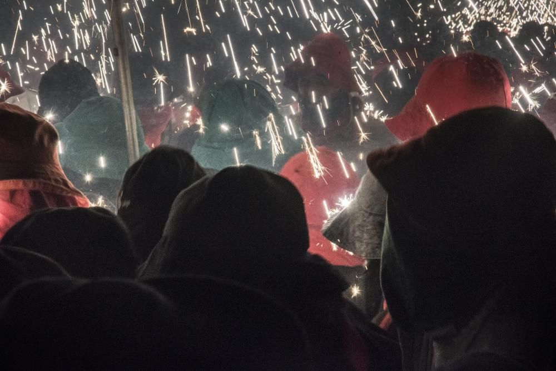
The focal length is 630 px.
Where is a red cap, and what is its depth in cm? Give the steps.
Position in the image: (452, 92)
Edges: (387, 125), (502, 68)
Size in pixels = √((502 − 387)² + (125 − 68)²) = 128 px
Physical size ≈ 29.0 cm
Distance = focal length × physical size ÷ size in pixels = 630 × 29.0 ÷ 128 = 142.7 cm
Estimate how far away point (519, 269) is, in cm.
79.8
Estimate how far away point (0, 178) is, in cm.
104.5
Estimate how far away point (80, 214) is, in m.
0.863
